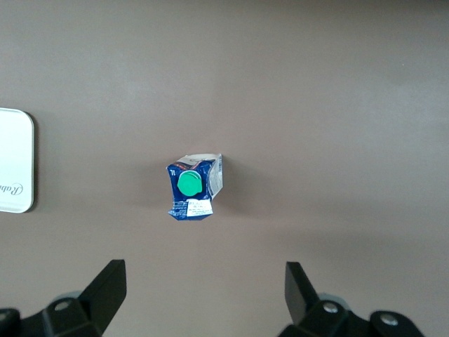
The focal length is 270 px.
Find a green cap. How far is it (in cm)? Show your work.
Position in the image: (189, 184)
Endpoints: (190, 170), (190, 196)
Size in the image = 196 - 170 = 26 px
Actual size ~ 3.4 cm
Depth = focal length * actual size / size in the image = 270 * 3.4 / 26 = 35.3 cm
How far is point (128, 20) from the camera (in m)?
0.52
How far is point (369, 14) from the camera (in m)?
0.50
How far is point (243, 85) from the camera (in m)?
0.53
